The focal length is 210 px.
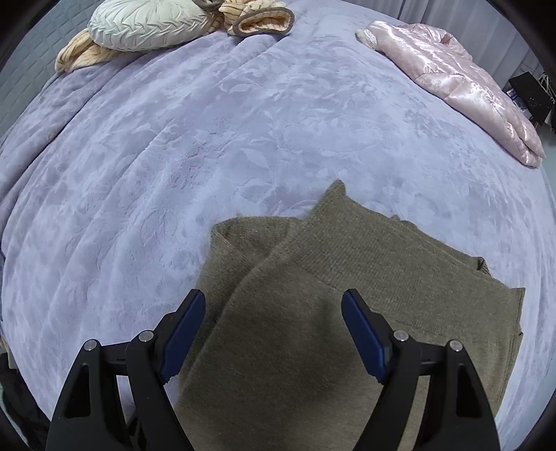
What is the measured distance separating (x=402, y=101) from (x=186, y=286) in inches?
14.74

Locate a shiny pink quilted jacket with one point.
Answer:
(462, 80)

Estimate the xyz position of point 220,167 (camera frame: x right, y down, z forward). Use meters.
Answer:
(-0.051, -0.068, 0.196)

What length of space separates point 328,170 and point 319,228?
64 millimetres

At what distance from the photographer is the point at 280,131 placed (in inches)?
8.20

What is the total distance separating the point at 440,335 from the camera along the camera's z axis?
0.468 feet

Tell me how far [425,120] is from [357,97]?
116 millimetres

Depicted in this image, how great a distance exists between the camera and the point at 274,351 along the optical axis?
0.141m

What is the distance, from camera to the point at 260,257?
167mm

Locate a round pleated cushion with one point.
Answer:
(146, 24)

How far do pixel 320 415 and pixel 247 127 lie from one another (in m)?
0.285

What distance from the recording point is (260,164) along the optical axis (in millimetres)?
197

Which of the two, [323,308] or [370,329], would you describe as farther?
[323,308]

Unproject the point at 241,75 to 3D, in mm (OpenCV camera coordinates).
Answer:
(-43, -227, 233)

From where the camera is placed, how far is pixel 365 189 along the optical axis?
18.8 centimetres

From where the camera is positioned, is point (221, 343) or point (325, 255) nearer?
point (221, 343)

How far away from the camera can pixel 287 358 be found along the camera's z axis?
140 mm

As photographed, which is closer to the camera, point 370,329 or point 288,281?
point 370,329

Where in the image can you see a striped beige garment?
(261, 20)

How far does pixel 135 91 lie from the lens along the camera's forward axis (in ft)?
0.849
